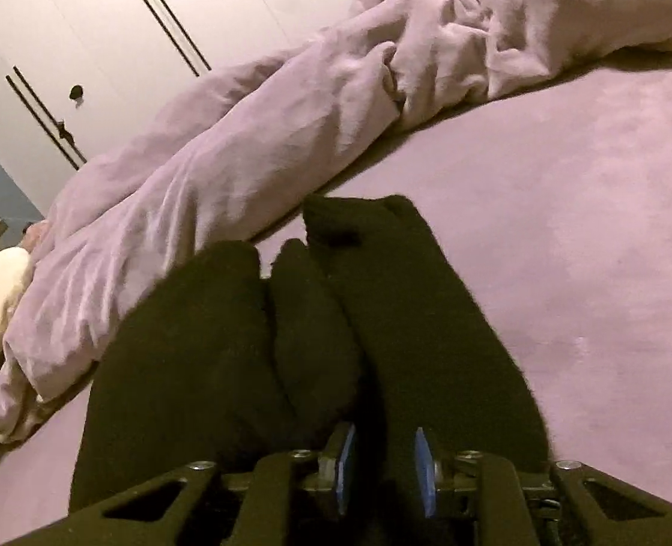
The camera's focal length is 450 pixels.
Q: Guess how far the spot at (x=484, y=512) is from the lens. Write numbers in words.
A: Sixty-five millimetres.
Q: Guess how far the spot at (x=538, y=136) is from the lens. Write numbers in words.
A: Three hundred fifty-three millimetres.
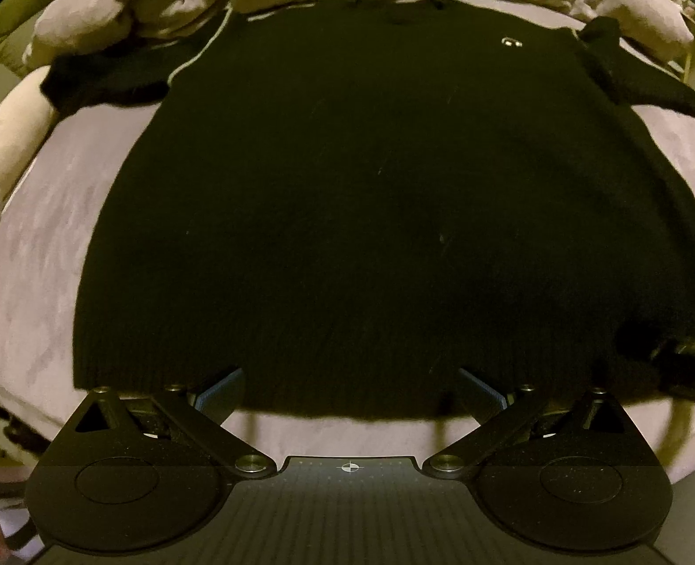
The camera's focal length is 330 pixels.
Q: Guess how far the spot at (x=285, y=117) is from the lens. Write numbers in words.
A: Two hundred sixty-three millimetres.
Q: Guess how far the spot at (x=133, y=159) is from the lens. Write numbers in words.
A: Two hundred fifty-nine millimetres.
